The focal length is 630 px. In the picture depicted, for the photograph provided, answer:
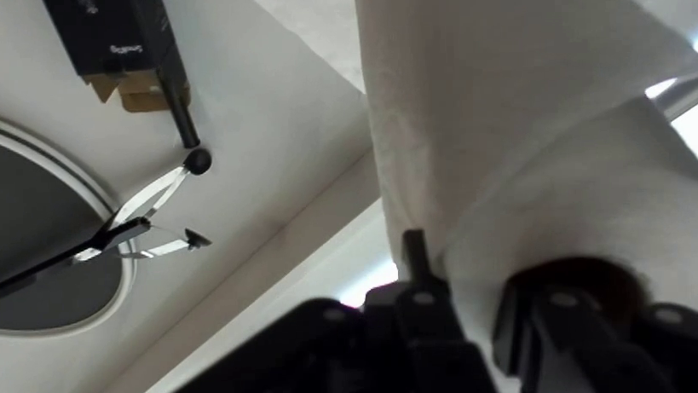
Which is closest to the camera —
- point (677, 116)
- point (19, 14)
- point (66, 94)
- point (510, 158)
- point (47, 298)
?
point (510, 158)

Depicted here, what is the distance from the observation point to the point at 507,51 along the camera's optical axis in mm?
160

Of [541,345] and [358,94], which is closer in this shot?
[541,345]

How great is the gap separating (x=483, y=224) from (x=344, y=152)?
2.146ft

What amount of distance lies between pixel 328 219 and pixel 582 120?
64.6 centimetres

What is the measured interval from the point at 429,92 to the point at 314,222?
0.640m

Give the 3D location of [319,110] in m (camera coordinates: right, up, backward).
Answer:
(-0.036, 0.102, -0.747)

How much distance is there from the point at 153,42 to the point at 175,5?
61mm

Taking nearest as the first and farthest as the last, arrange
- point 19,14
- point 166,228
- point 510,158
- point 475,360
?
point 475,360, point 510,158, point 19,14, point 166,228

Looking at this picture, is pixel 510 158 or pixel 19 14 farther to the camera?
pixel 19 14

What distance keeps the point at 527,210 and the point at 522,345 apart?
3.0cm

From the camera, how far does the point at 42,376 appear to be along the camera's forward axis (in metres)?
1.142

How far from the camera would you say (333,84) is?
724 mm

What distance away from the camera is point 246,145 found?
2.567 feet

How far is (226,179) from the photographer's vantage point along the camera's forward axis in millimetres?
821

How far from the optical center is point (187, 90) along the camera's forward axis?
721mm

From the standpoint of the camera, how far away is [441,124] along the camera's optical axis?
0.527 feet

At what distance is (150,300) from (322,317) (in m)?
0.938

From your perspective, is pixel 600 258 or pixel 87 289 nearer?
pixel 600 258

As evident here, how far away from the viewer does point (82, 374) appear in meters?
1.140

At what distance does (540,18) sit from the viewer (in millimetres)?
164

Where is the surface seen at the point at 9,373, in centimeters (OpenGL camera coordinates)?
(-62.7, -32.8, -113.8)

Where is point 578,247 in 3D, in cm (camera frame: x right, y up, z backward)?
(5.2, -1.2, -14.2)
